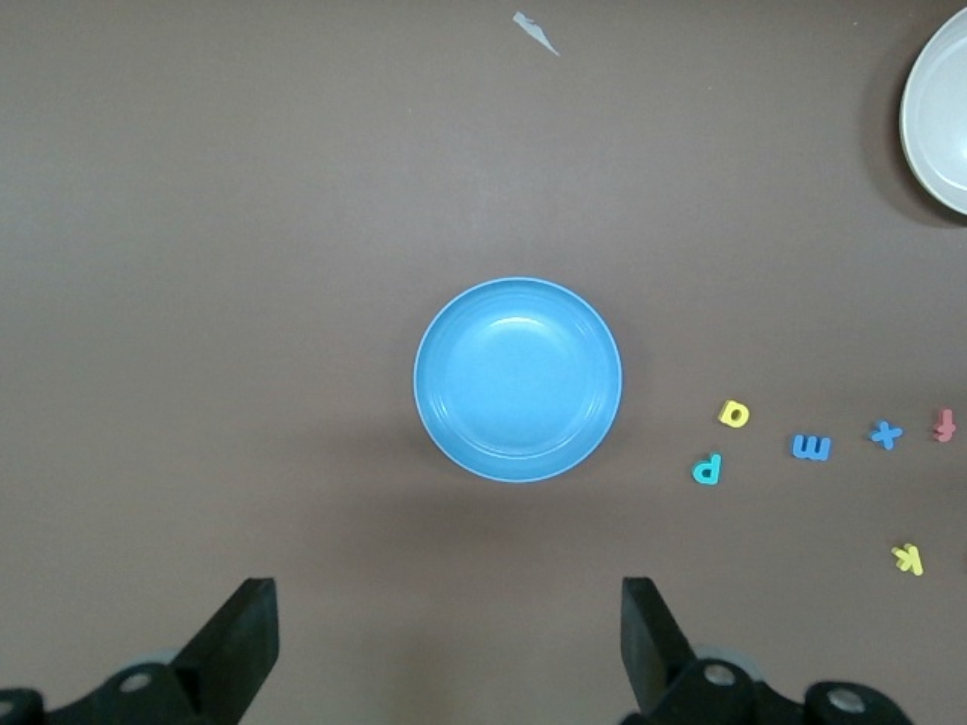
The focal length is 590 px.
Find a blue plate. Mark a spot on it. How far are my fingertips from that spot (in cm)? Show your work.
Where the fingertips would meet: pixel (451, 590), depth ≈ 16.4 cm
Blue plate: pixel (517, 379), depth ≈ 57.3 cm
Forward = object depth − fingertip depth = 57.3 − 16.4 = 40.9 cm
Right of the fingertips ≈ 3.9 cm
Down from the fingertips ≈ -5.2 cm
Total distance = √(forward² + right² + down²) = √(40.9² + 3.9² + (-5.2)²) = 41.4 cm
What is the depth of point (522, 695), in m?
0.624
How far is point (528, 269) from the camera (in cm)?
56.8
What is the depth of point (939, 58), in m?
0.524
